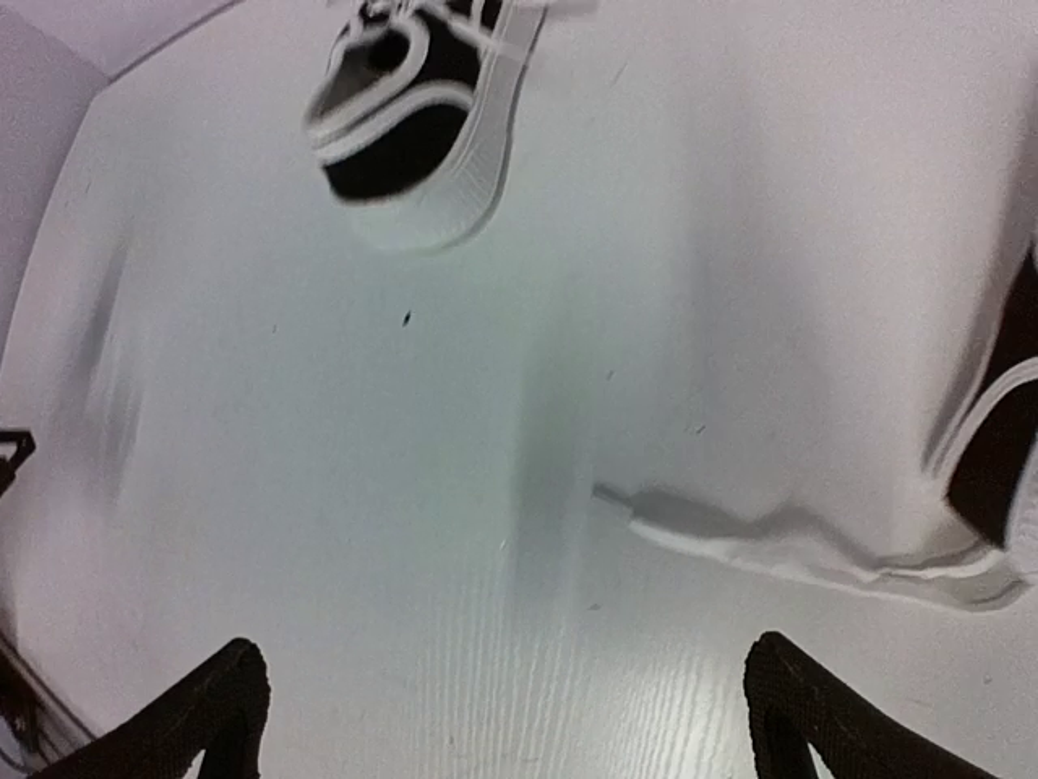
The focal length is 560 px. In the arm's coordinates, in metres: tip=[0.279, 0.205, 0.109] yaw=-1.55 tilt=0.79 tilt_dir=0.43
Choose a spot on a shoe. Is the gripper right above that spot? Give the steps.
Shoe: at (409, 114)
Where the gripper would land: (629, 595)
Gap right in the image ≈ -0.060 m
Gap up in the image ≈ 0.181 m
Image right, in the arm's axes = (cos(yaw), sin(yaw)) = (cos(-1.55), sin(-1.55)) = (0.021, -1.000)
Image up, in the arm's axes = (-sin(yaw), cos(yaw)) = (1.000, 0.021)
Move = gap right × image right + gap up × image up = -0.060 × (0.021, -1.000) + 0.181 × (1.000, 0.021) = (0.180, 0.064) m
Target = tip + move = (0.279, 0.205) + (0.180, 0.064) = (0.459, 0.269) m
Distance to move = √(0.180² + 0.064²) = 0.191 m
Lined up (within 0.02 m)? 0.191 ≥ 0.02, so no
